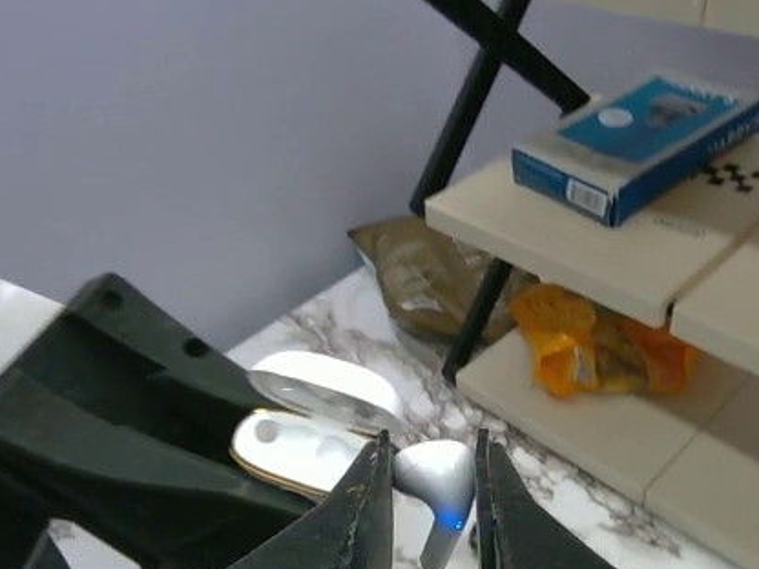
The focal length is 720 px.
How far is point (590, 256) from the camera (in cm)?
52.5
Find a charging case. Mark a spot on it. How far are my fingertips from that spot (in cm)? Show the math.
Where the fingertips would meet: at (437, 459), depth ≈ 14.9 cm
Charging case: at (301, 447), depth ≈ 22.5 cm
Forward = object depth - fingertip depth = 22.5 - 14.9 = 7.6 cm
Right of the fingertips ≈ -4.5 cm
Down from the fingertips ≈ 0.6 cm
Distance = sqrt(forward^2 + right^2 + down^2) = sqrt(7.6^2 + (-4.5)^2 + 0.6^2) = 8.9 cm
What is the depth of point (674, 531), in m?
0.611
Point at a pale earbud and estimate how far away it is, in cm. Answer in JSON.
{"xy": [435, 469], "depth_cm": 14.2}
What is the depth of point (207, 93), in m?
0.748
